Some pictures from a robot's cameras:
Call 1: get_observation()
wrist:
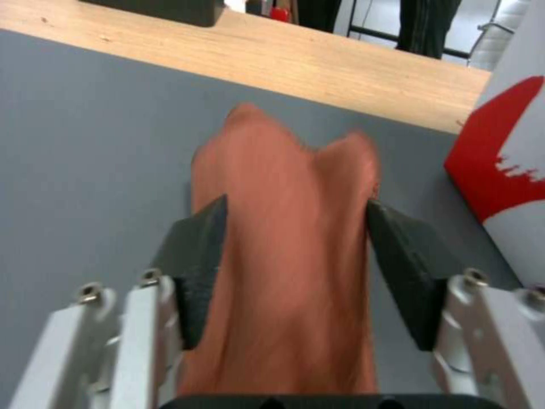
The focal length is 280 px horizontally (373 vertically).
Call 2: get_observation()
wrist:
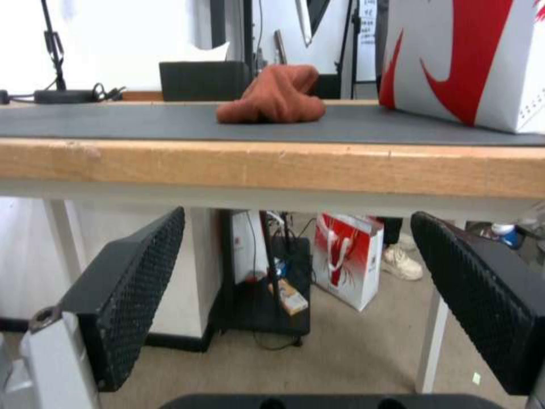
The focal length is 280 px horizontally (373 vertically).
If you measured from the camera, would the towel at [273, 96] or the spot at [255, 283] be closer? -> The towel at [273, 96].
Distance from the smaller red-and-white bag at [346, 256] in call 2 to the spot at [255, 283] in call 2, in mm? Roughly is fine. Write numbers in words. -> Four hundred forty-one millimetres.
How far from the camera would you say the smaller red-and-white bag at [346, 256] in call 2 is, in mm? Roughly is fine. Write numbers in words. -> One thousand two hundred eighty-nine millimetres.
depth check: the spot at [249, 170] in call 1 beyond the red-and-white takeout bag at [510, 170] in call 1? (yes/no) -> No.
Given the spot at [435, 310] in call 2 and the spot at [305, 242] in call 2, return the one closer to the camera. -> The spot at [435, 310] in call 2.
